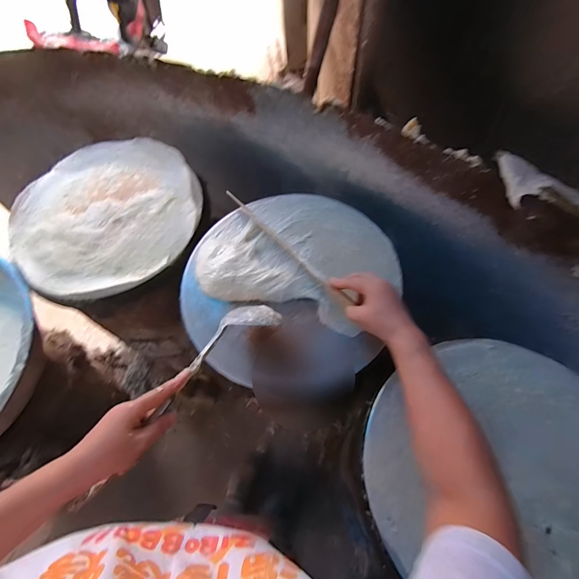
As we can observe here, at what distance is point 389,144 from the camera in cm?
59.1

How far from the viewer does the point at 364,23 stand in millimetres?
615

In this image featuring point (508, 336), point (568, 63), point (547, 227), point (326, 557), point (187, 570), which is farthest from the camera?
point (326, 557)

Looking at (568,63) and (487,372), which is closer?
(487,372)

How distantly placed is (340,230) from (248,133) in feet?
1.217

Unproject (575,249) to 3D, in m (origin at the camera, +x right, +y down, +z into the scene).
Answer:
(0.425, -0.059, 0.499)

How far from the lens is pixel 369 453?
46.6 cm

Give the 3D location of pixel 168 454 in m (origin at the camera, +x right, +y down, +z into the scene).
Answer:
(-0.475, 0.648, 1.321)

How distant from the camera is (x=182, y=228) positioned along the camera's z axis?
0.653m

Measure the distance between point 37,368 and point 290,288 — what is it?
2.120 ft

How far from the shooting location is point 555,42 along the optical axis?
761 mm

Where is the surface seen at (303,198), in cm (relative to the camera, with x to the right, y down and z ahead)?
(2.7, -18.2, 67.0)

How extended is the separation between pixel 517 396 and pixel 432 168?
38.3cm

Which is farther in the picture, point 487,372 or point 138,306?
point 138,306

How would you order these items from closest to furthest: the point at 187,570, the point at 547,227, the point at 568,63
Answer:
the point at 187,570
the point at 547,227
the point at 568,63

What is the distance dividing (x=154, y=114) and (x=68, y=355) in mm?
774

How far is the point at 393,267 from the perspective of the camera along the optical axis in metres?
0.583

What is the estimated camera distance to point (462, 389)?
507mm

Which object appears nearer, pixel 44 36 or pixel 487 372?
pixel 487 372

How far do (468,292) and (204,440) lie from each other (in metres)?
1.112

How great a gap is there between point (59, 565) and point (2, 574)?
0.118 feet

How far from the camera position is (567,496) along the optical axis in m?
0.430

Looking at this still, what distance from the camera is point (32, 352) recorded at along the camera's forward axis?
2.355 ft
